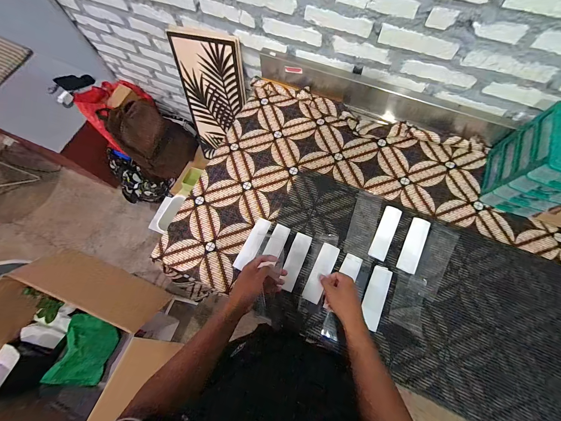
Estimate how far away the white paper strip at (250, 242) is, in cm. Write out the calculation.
Endpoints: (266, 219), (238, 270)
Actual size ≈ 16.0 cm
Apparent size = √((266 - 238)² + (270 - 219)²) = 58 px
Focal length ≈ 240 px
Distance from the camera = focal length × actual size / apparent size = 240 × 16.0 / 58 = 66.2 cm
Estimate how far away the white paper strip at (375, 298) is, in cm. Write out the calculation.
Endpoints: (386, 268), (369, 329)
Actual size ≈ 16.2 cm
Apparent size = √((386 - 369)² + (329 - 268)²) = 63 px
Distance from the camera = focal length × actual size / apparent size = 240 × 16.2 / 63 = 61.7 cm
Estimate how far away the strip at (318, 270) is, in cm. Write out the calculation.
Endpoints: (332, 245), (309, 301)
Actual size ≈ 15.9 cm
Apparent size = √((332 - 309)² + (301 - 245)²) = 61 px
Distance from the camera = focal length × actual size / apparent size = 240 × 15.9 / 61 = 62.6 cm
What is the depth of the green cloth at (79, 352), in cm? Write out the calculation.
Endpoints: (86, 313), (50, 385)
Actual size ≈ 28.3 cm
Apparent size = √((86 - 50)² + (385 - 313)²) = 80 px
Distance from the camera = focal length × actual size / apparent size = 240 × 28.3 / 80 = 84.9 cm
